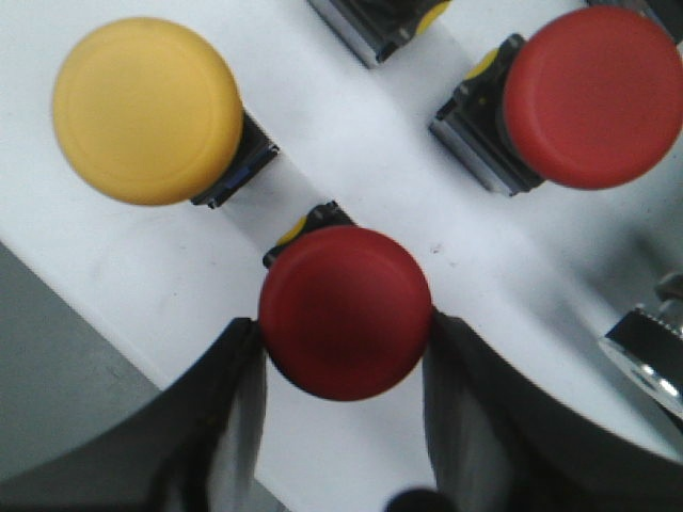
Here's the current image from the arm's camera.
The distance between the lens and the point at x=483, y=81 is 14.3 cm.
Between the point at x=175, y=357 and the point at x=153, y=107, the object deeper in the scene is the point at x=175, y=357.
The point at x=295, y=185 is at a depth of 18.4 cm.
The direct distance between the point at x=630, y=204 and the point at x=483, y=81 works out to 8.4 cm.
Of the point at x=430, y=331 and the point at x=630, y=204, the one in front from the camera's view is the point at x=430, y=331.
